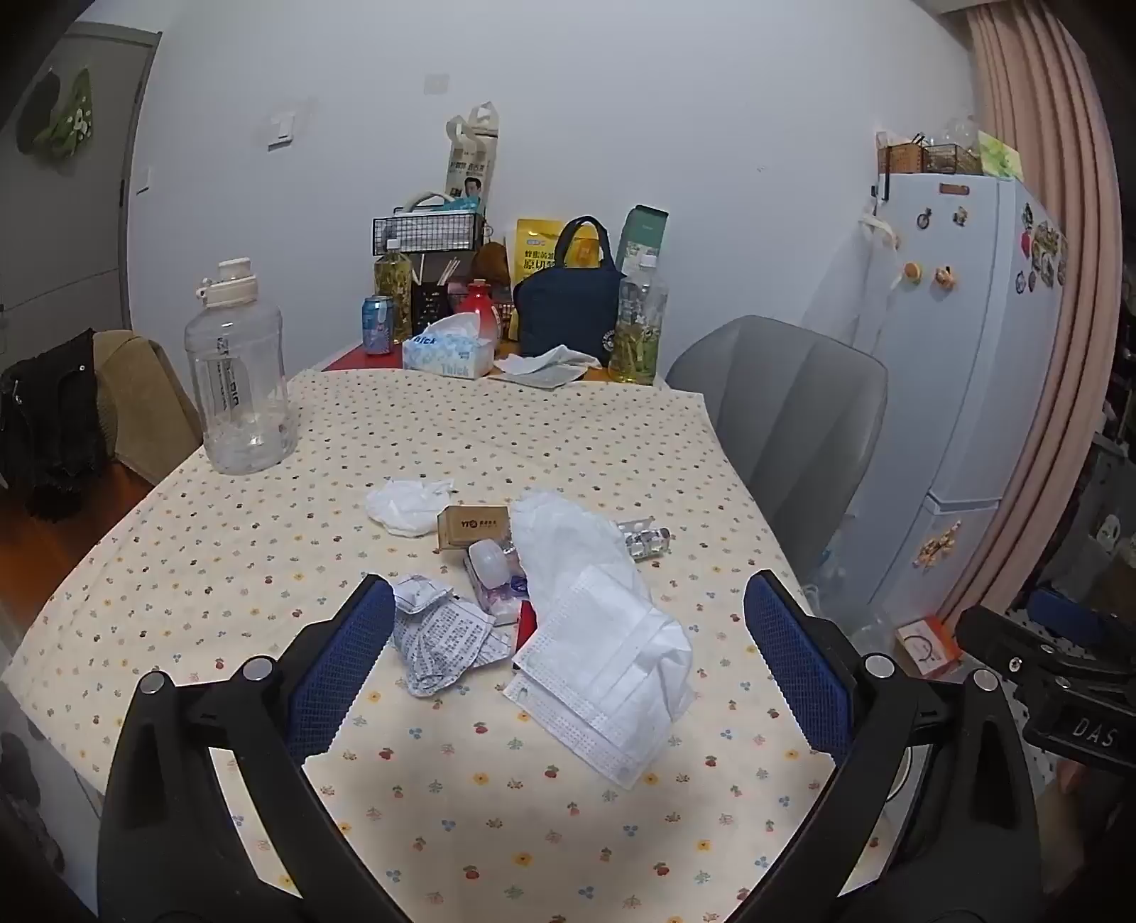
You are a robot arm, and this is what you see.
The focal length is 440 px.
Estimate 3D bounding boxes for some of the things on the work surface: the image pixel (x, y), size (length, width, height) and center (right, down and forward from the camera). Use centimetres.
- crumpled white tissue: [605, 671]; [16.6, 8.5, 7.2]; [0.8, 9.8, 23.6] cm

